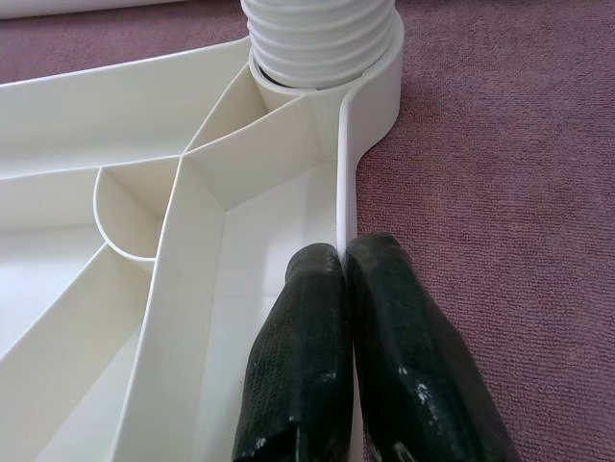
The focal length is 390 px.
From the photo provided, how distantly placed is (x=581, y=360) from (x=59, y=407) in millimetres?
172

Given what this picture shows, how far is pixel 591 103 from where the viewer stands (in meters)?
0.152

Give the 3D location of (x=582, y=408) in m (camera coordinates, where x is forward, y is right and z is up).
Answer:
(0.102, 0.071, -0.047)

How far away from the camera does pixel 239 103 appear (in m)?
0.171

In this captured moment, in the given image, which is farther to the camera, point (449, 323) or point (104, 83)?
point (104, 83)

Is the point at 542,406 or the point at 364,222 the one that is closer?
the point at 542,406

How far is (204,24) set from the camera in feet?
0.853

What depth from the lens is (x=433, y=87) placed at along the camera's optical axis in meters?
0.179

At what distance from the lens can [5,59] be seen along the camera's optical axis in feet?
1.042

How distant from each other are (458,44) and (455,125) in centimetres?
5.5

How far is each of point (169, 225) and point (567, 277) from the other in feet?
0.428

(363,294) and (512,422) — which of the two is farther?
(512,422)

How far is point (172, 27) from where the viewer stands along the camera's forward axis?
270 mm

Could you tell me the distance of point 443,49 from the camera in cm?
19.1

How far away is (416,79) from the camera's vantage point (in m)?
0.185

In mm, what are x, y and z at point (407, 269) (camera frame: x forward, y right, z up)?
(73, 18, -7)

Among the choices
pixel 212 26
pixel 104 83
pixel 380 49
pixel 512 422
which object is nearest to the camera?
pixel 512 422

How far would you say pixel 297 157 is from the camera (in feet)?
0.530

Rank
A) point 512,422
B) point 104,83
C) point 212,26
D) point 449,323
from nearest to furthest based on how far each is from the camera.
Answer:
point 449,323
point 512,422
point 104,83
point 212,26

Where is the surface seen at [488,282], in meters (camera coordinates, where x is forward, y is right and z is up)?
(0.126, 0.057, -0.017)

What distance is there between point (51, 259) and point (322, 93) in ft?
0.505

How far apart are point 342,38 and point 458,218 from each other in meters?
0.074

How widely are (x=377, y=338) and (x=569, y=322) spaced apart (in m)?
0.083
